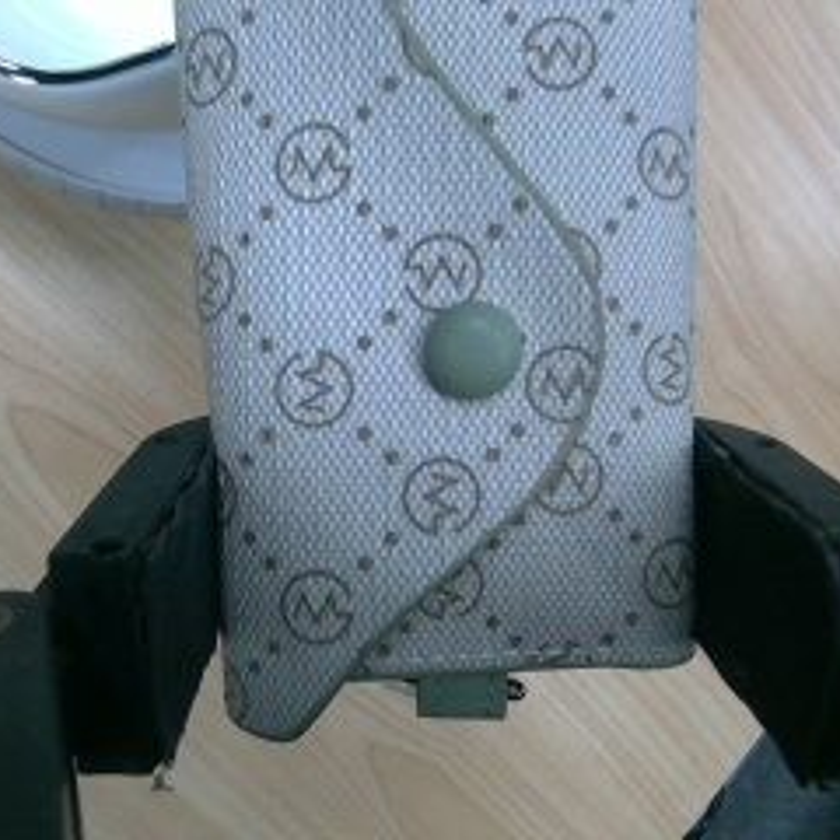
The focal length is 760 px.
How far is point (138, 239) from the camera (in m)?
0.215
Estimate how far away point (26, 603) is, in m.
0.067
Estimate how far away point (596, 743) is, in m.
0.261
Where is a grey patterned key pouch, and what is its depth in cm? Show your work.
Pixel: (442, 145)
Opposite edges: (208, 369), (691, 369)
Size in pixels = 691 − 208 = 483 px
Actual size ≈ 5.3 cm
Distance from the camera = focal length × actual size / size in pixels = 760 × 5.3 / 483 = 8.3 cm
